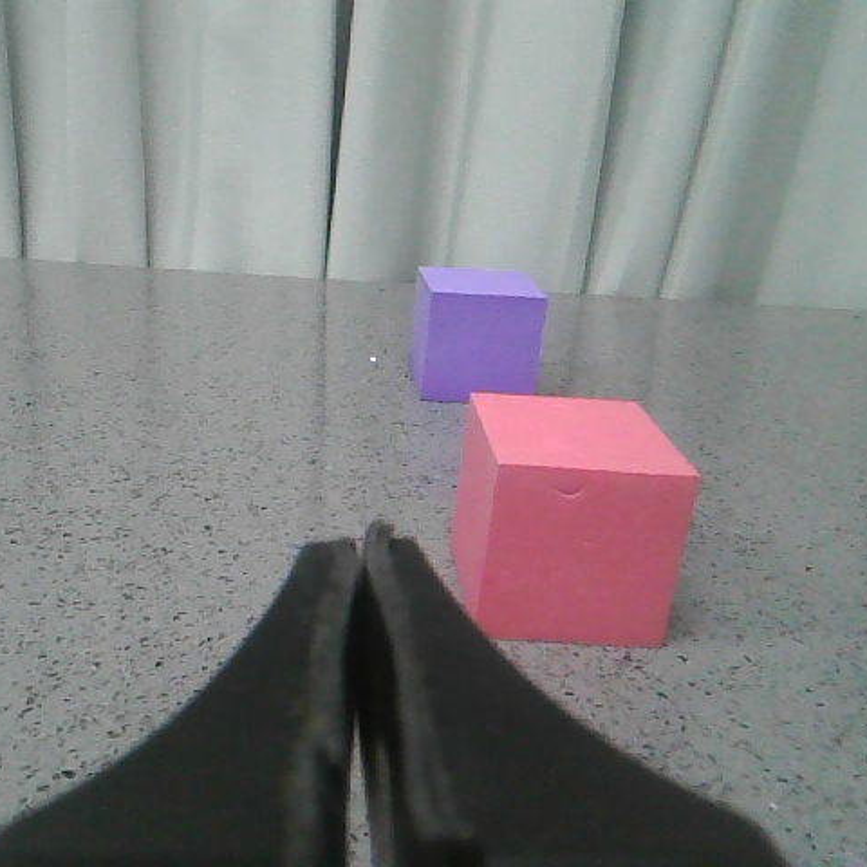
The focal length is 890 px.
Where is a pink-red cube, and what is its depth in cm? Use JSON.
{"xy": [578, 492], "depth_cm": 26.3}
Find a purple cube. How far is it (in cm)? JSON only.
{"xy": [477, 320], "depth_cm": 45.8}
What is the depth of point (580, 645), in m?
0.28
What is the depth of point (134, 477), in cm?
36.3
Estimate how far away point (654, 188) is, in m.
0.68
